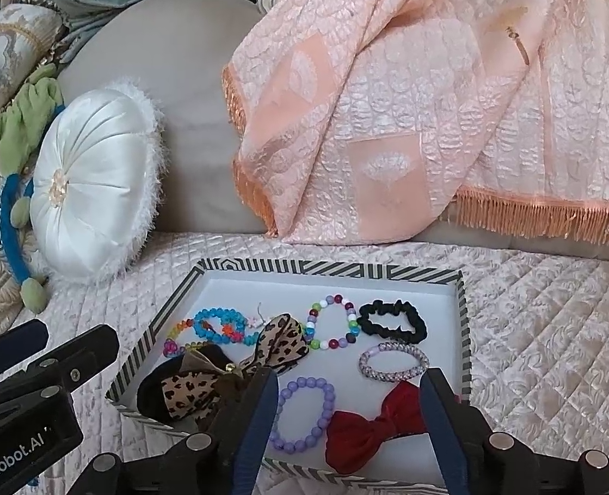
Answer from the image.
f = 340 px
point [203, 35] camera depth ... 0.475 meters
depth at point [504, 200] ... 0.353 meters
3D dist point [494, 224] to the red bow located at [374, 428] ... 0.296 meters
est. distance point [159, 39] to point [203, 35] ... 0.102 meters
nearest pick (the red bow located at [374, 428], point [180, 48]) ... the red bow located at [374, 428]
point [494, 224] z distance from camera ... 0.376 meters
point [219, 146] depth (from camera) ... 0.535 meters
